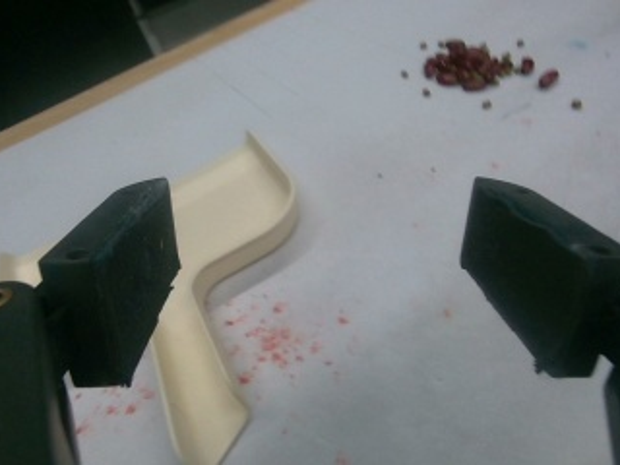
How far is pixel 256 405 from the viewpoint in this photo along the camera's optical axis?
174 millimetres

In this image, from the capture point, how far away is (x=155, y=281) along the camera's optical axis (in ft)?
0.300

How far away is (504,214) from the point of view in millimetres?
93

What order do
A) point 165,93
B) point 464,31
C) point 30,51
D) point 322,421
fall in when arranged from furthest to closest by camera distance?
point 30,51, point 165,93, point 464,31, point 322,421

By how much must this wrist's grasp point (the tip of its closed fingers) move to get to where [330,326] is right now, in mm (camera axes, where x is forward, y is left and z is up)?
(84, -7, -47)

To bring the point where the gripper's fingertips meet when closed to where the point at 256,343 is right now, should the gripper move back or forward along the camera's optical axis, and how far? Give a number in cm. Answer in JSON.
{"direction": "forward", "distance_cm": 8.5}

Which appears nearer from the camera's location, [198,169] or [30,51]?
[198,169]

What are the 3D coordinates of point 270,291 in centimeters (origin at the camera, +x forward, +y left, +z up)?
(21.1, 2.0, -3.0)

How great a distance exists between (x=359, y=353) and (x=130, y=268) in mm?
124

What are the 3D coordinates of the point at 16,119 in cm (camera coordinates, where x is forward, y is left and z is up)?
(163.7, 117.4, 45.4)

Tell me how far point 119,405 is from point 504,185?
18.0cm

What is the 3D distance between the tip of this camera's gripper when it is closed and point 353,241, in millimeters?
116

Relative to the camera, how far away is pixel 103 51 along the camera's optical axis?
1.533m

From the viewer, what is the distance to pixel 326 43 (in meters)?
0.374

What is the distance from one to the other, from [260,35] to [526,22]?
9.26 inches

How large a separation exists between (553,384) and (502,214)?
3.98 inches

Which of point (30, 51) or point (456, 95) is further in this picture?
point (30, 51)

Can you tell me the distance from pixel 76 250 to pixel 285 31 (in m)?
0.389

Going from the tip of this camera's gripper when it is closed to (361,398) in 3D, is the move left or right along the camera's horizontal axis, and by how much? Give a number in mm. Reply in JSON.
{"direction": "right", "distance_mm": 19}

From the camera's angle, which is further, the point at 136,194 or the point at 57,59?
the point at 57,59

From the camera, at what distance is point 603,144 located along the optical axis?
23.1 centimetres

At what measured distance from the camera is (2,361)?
0.178ft

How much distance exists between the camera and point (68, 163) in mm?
330

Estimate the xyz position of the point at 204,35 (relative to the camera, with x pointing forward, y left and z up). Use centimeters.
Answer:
(48.9, 12.4, 23.1)

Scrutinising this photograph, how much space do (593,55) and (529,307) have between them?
280 millimetres

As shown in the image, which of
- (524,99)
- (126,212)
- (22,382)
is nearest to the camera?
(22,382)

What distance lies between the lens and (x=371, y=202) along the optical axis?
23.7 centimetres
